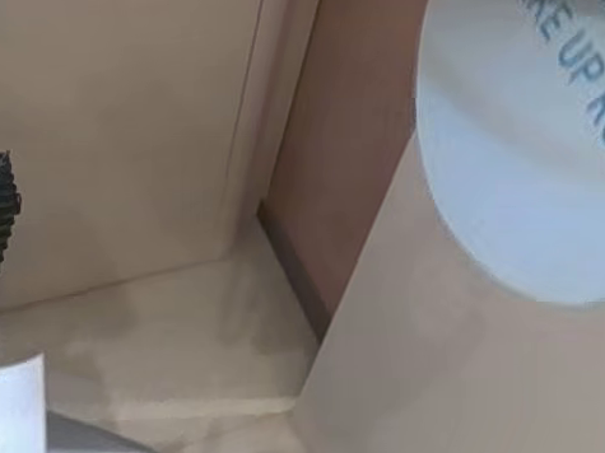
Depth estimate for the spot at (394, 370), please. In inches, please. About 32.1 in.
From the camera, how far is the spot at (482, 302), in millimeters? Roughly 659 mm from the viewpoint.
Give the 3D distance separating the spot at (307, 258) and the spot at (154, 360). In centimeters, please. Just about 25.1 cm.
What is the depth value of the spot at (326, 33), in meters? 0.961 m.
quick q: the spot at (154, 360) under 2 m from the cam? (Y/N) Y
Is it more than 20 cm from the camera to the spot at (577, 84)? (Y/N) N
